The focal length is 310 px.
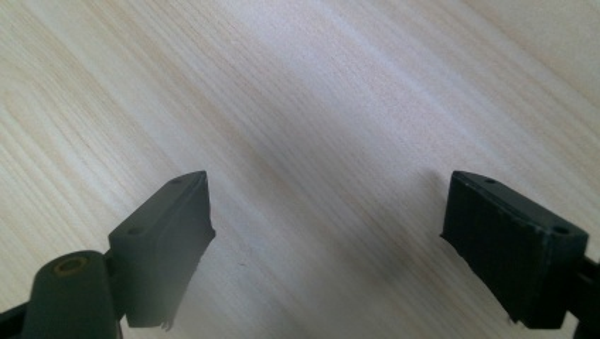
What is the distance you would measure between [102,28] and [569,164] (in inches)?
7.22

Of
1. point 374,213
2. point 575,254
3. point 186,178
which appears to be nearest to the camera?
point 575,254

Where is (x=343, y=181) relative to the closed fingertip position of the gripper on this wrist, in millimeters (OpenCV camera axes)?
(8, -2, 4)

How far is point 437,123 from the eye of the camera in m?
0.110

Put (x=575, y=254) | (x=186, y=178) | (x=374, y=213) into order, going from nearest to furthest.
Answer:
(x=575, y=254), (x=186, y=178), (x=374, y=213)

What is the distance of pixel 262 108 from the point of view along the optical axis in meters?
0.118

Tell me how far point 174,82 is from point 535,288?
129 mm

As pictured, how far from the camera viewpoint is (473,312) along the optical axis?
0.113 m

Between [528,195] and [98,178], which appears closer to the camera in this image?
[528,195]

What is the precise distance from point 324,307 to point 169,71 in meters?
0.112

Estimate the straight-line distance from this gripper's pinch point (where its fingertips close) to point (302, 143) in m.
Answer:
0.019

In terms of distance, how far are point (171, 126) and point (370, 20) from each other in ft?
0.283

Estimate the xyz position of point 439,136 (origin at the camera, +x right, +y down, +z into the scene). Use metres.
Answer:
(0.050, -0.012, 0.110)

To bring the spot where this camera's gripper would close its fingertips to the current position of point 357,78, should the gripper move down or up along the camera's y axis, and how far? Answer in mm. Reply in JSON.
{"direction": "up", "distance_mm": 40}

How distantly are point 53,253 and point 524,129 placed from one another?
19.4 centimetres

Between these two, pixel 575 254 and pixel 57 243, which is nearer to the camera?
pixel 575 254

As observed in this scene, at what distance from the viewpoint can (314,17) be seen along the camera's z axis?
11.4 cm

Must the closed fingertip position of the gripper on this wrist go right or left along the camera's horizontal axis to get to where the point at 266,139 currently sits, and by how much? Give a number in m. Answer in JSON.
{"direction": "left", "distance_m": 0.021}

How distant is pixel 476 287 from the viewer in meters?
0.112

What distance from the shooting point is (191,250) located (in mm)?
85

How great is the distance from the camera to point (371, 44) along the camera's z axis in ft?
0.366

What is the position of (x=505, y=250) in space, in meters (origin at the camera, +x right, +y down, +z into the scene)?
(0.047, 0.019, 0.070)

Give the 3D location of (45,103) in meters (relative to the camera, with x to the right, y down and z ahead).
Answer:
(-0.107, -0.028, 0.129)

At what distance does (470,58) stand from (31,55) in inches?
6.88

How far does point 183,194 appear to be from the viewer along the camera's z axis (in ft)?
0.269

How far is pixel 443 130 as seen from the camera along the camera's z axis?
110mm

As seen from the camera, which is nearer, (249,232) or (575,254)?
(575,254)
